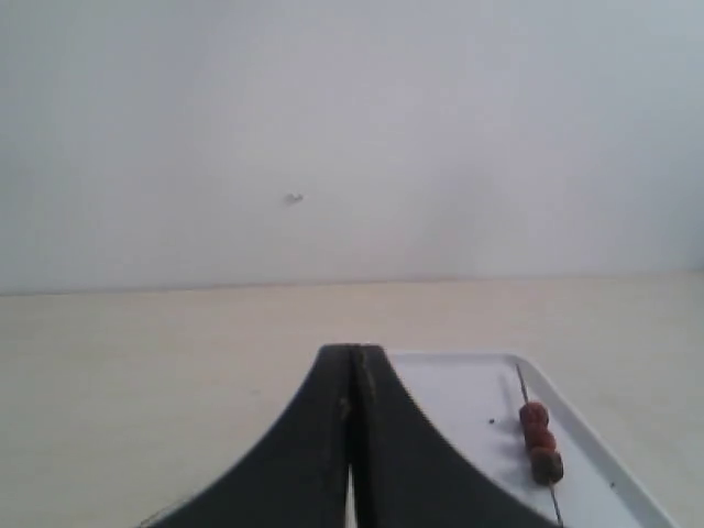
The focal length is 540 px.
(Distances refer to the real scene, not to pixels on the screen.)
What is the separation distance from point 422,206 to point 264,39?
0.295 m

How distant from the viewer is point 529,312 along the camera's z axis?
2.335 ft

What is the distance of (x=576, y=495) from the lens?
41.1 cm

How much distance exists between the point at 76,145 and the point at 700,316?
32.31 inches

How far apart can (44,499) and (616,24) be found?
786 millimetres

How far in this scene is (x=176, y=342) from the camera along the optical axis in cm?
56.9

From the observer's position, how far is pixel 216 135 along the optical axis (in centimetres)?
63.1

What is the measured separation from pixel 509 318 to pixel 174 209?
439mm

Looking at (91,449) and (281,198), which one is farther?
(281,198)

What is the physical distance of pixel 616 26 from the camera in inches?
27.80

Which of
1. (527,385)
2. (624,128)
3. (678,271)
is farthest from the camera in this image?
(678,271)

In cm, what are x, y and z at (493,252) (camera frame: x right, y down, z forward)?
(21.2, 2.0, 79.9)

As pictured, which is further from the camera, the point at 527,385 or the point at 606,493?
the point at 527,385

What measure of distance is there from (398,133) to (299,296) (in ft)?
0.801

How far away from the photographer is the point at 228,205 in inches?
26.29

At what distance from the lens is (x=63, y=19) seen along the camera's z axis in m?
0.549

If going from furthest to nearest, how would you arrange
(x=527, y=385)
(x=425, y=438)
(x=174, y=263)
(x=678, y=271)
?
(x=678, y=271), (x=174, y=263), (x=527, y=385), (x=425, y=438)

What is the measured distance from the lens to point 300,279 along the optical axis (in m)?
0.735

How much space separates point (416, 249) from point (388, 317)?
13.7 centimetres

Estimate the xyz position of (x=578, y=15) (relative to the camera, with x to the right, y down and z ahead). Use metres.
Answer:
(0.286, -0.280, 0.686)

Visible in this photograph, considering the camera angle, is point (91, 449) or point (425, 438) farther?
point (91, 449)

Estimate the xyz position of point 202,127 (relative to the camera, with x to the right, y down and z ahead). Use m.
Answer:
(-0.168, -0.128, 0.623)

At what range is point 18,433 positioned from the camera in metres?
0.424
